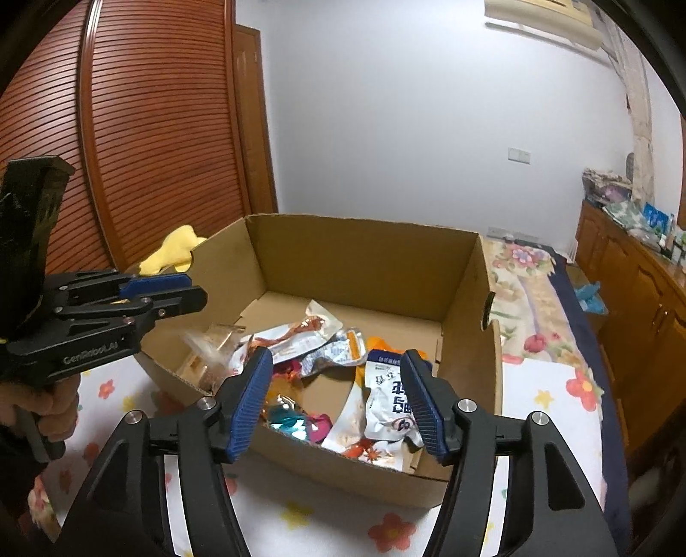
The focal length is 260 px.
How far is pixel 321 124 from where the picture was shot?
5.810ft

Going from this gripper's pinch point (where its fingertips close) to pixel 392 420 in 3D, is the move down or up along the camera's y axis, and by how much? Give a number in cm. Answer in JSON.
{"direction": "down", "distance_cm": 7.1}

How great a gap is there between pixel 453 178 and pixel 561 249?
3.428 feet

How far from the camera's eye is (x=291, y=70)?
1.567 m

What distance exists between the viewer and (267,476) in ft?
0.574

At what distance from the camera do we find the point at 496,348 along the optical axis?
123 millimetres

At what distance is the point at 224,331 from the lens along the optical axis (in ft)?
0.932

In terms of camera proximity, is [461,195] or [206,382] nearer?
[206,382]

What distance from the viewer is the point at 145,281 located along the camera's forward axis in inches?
6.36

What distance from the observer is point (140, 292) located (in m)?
0.158

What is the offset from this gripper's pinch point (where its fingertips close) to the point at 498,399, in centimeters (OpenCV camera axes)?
(7.5, 1.7, -3.2)

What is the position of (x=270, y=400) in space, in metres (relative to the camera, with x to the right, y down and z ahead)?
(-0.058, 0.104, 0.214)

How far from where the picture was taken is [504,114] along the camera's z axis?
1.211 m

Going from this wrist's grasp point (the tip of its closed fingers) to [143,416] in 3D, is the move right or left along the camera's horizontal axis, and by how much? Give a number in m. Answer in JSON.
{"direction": "left", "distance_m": 0.062}

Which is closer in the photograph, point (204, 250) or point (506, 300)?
point (204, 250)

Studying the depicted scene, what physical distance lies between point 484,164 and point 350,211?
1.124m

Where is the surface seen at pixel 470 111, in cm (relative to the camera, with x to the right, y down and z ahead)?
(89.1, -114.8, 130.8)

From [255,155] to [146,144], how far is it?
1.324 meters

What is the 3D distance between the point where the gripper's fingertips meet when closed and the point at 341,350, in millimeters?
145

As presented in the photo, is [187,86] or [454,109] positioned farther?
[454,109]

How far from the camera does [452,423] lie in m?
0.069

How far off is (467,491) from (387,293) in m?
0.284

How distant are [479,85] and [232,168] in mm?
1621

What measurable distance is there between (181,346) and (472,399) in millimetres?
290

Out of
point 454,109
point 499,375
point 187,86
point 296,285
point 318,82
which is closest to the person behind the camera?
point 499,375

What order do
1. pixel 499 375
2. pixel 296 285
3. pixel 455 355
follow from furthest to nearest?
1. pixel 296 285
2. pixel 455 355
3. pixel 499 375

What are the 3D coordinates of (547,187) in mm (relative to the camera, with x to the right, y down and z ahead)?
(1498, -684, 1329)
